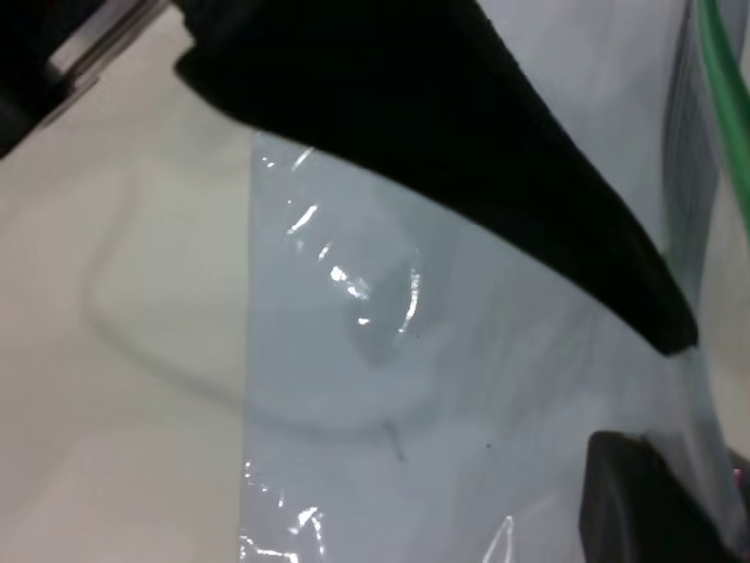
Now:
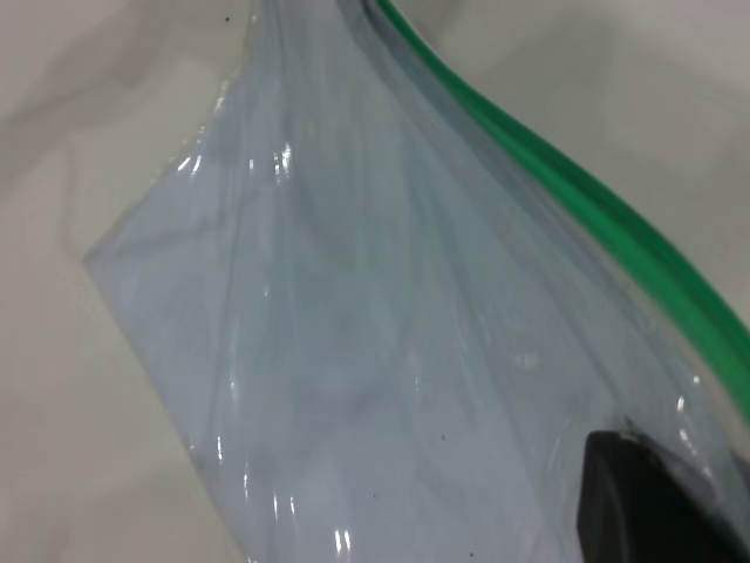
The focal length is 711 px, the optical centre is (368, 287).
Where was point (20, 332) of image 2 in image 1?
[46, 212]
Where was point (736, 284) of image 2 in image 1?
out of view
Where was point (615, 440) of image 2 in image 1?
on the gripper
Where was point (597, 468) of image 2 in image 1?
on the gripper
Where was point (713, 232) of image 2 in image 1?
out of view
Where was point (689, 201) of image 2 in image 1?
out of view
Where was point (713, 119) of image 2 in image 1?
out of view
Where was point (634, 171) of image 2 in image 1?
out of view
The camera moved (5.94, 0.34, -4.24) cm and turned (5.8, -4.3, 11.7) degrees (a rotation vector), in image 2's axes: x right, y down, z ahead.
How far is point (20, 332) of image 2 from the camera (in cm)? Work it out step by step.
Match in image 1: (46, 212)
Lens distortion: small
With the camera's turn undone = (46, 212) rotated by (-5.8, 4.3, -11.7) degrees = (107, 344)
Disparity in x = 107 − 20 = 87 px
Pixels from centre = 107 − 368 = -261 px
Depth = (focal length × move right − pixels from centre × move ahead) ÷ disparity = (711 × 5.94 − (-261) × (-4.24)) ÷ 87 = (4223.34 − 1106.64) ÷ 87 = 3116.7 ÷ 87 = 35.8 cm
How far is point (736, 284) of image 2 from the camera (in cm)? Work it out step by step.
Match in image 1: out of view, so can't triangulate
Depth by eye ≈ 23.7 cm
